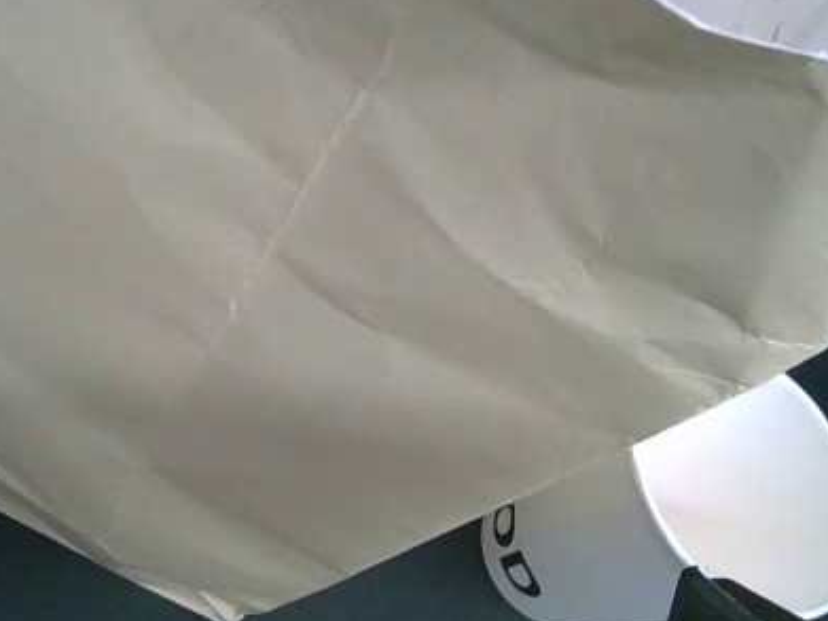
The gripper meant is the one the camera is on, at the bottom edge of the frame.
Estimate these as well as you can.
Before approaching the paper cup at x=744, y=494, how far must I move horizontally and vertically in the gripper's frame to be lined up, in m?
Move the gripper 0.15m to the right and 0.10m down.
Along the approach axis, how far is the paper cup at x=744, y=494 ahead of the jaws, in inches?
6in ahead.
